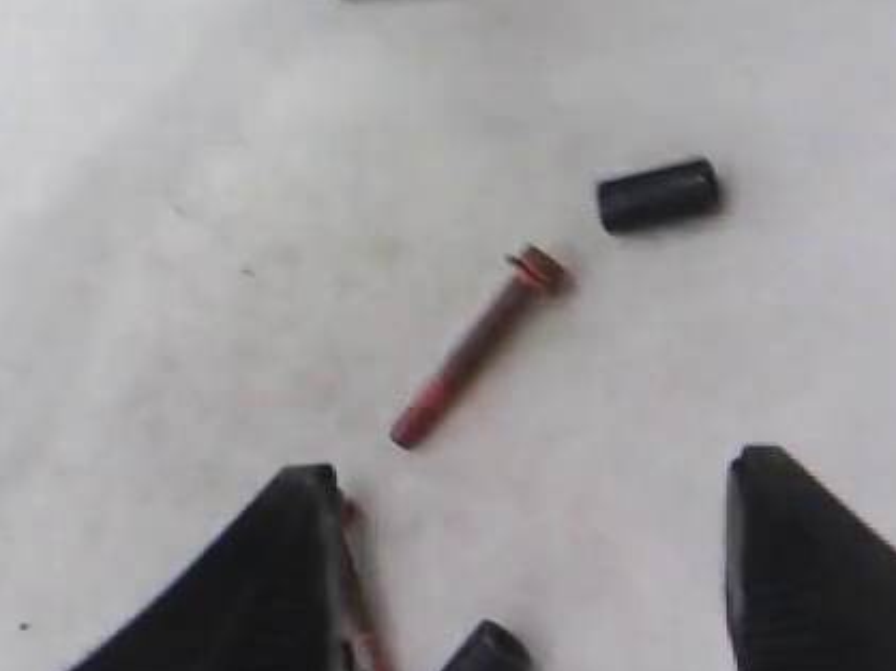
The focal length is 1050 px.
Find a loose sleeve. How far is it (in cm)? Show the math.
Location: (661, 196)
Opposite edges: (599, 211), (718, 185)
Size in the image = sqrt((718 - 599)^2 + (211 - 185)^2) = 122 px
Real size ≈ 3.9 cm
Depth = focal length * real size / size in the image = 1050 * 3.9 / 122 = 33.6 cm
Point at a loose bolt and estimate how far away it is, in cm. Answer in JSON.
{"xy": [472, 346], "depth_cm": 34.4}
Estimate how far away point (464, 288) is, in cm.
36.3
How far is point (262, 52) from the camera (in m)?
0.47
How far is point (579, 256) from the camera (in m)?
0.35
